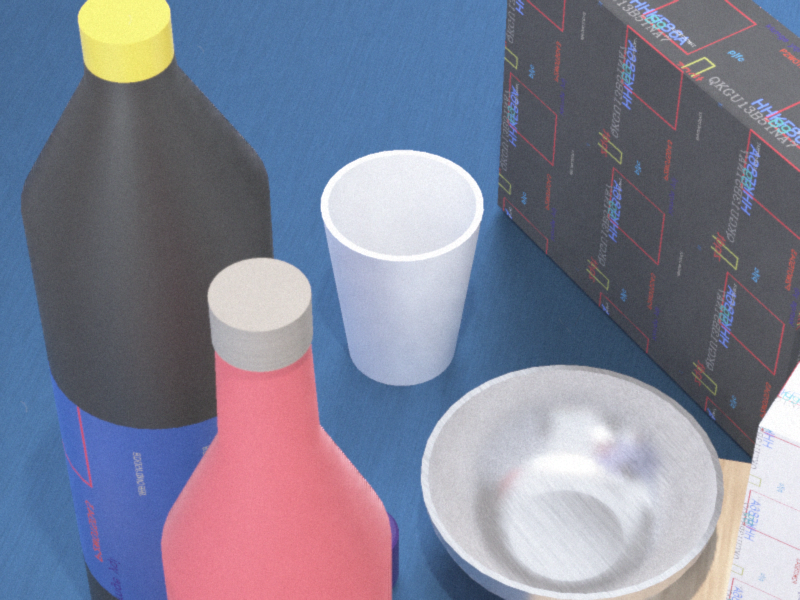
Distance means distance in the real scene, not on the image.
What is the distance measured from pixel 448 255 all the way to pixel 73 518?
0.206 metres

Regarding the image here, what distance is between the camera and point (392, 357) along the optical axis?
3.127ft

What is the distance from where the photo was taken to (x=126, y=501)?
781 millimetres

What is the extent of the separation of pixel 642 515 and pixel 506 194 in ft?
0.685

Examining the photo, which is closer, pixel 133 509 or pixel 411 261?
pixel 133 509

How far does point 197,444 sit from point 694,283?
0.270 metres

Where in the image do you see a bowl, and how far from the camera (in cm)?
(571, 485), 92.0 cm

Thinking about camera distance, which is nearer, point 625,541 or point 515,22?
point 625,541

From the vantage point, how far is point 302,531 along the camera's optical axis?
24.99 inches

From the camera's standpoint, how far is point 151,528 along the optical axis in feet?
2.589

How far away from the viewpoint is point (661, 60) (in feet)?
2.847

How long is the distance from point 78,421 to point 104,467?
0.022 m

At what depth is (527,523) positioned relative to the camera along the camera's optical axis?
905 millimetres

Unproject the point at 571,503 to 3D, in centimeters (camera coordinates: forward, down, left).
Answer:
(91.3, 9.1, -7.7)

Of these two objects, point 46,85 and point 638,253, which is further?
point 46,85

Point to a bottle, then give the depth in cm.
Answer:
(136, 281), 69.2 cm

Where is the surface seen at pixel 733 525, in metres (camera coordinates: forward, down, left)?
(0.909, 0.101, -0.149)

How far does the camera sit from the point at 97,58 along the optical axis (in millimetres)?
663

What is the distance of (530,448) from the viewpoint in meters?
0.924
